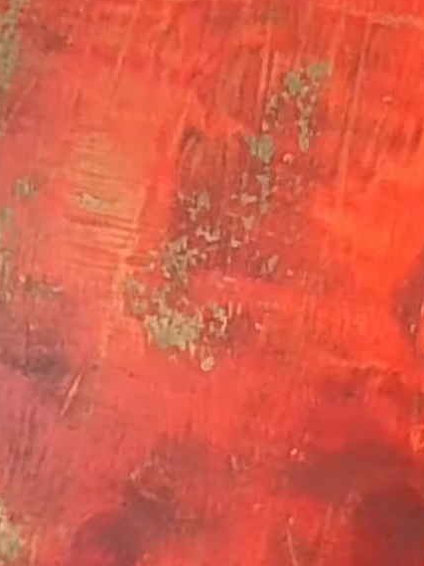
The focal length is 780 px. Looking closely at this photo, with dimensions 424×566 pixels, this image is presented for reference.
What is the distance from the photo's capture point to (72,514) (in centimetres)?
27.2

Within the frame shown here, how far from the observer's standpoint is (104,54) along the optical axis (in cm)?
28.3

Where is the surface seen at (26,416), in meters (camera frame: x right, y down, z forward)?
(-0.064, 0.046, 0.277)

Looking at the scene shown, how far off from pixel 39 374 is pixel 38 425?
17 millimetres

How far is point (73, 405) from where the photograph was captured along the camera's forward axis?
10.83 inches

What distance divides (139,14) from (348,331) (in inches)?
5.36

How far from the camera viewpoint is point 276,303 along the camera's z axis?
269mm

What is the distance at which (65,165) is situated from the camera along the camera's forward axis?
28.1 centimetres

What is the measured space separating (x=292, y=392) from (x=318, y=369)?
0.039ft

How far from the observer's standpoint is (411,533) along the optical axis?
255 millimetres

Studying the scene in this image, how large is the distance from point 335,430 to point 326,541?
0.120 feet

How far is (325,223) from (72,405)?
0.353ft

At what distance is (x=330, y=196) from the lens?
0.880 feet

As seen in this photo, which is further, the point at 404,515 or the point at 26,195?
the point at 26,195

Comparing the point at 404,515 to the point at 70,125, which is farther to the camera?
the point at 70,125

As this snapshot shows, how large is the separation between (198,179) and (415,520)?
5.36 inches

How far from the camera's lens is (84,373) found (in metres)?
0.275

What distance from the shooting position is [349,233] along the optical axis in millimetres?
266

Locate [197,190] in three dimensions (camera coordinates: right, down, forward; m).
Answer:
(-0.005, -0.032, 0.274)

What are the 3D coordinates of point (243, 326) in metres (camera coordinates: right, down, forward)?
(0.011, 0.015, 0.269)
